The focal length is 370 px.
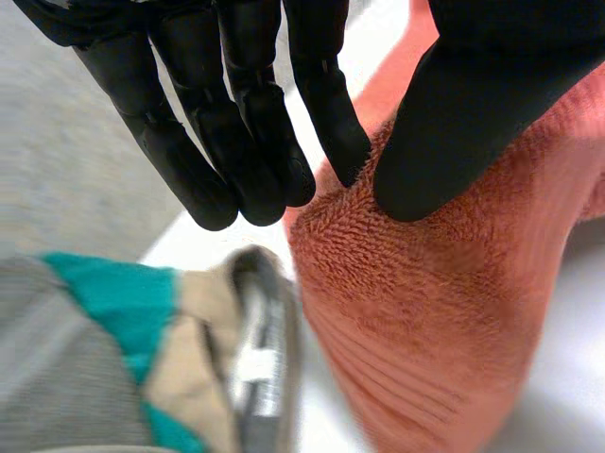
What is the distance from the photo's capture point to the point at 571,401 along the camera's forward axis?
16.7 cm

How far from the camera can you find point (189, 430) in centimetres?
21.2

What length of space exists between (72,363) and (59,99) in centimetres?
42.6

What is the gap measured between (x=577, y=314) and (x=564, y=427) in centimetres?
5.6

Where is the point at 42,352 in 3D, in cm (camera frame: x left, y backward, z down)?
(17.1, -24.0, 8.1)

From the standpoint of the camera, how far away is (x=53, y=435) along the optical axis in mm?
203

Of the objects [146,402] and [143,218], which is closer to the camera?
[146,402]

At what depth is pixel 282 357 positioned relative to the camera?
0.236m

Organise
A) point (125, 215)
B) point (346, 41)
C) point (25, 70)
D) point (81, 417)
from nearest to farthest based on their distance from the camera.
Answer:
point (81, 417), point (25, 70), point (125, 215), point (346, 41)

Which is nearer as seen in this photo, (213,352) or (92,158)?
(213,352)

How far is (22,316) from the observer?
0.253 m

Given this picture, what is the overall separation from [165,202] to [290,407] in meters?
0.474

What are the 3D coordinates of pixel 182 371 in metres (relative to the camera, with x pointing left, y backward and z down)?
(0.077, -0.237, 0.091)

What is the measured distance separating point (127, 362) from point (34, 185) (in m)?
0.401

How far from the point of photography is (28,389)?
0.731 feet

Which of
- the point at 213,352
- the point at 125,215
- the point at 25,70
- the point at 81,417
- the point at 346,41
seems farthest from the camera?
the point at 346,41

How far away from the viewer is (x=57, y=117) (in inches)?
20.14

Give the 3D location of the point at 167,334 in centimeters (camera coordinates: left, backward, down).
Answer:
(9.7, -26.4, 7.5)

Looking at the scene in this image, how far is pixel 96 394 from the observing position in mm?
222

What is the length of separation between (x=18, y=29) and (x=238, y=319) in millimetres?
496

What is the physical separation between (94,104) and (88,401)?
0.458 metres

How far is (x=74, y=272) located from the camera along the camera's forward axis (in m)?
0.322

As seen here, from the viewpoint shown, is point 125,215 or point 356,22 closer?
point 125,215
